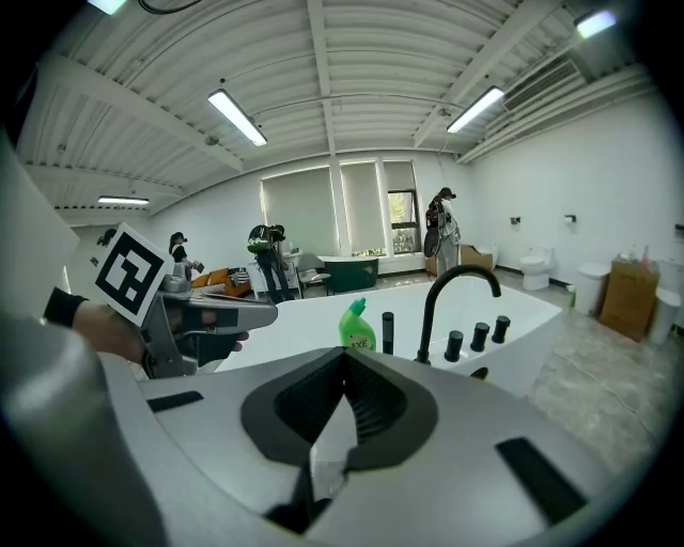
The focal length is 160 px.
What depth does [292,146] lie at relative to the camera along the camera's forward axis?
255.3 cm

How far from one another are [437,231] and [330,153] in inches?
95.47

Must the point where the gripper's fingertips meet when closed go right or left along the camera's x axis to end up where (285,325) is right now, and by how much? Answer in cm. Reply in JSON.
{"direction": "left", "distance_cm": 29.9}

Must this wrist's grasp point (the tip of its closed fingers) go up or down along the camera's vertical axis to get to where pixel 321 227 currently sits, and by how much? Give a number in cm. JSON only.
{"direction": "up", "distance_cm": 96.1}

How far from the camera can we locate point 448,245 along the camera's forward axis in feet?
6.54

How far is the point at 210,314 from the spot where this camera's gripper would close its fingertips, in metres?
0.12

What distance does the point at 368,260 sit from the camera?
2.75m

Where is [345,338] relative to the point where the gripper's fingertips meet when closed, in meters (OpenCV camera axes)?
(0.010, 0.097, 0.236)

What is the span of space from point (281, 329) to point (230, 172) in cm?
374.0

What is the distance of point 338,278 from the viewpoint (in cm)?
268.6

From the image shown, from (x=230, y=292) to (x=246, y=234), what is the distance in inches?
50.55

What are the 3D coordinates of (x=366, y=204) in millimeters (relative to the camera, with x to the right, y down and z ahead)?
(452, -1381, 3225)

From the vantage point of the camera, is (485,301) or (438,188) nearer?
(485,301)

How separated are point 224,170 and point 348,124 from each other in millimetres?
2730

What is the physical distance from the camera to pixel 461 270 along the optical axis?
1.019 feet

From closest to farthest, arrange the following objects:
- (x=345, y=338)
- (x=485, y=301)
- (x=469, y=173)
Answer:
(x=345, y=338)
(x=485, y=301)
(x=469, y=173)

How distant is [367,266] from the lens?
9.054 ft

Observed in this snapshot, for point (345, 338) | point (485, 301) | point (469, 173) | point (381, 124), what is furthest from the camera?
point (469, 173)

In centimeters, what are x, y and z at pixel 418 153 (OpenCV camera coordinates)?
(163.7, -259.9, 293.0)

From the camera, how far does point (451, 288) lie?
1015 mm

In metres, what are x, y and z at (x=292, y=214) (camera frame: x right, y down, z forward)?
(-1.098, -1.186, 3.210)

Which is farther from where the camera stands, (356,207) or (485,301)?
(356,207)

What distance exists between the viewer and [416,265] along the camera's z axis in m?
3.30

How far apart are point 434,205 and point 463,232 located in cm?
181.9

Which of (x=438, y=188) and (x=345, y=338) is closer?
(x=345, y=338)

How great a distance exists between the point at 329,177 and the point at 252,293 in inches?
116.45

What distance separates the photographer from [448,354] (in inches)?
14.99
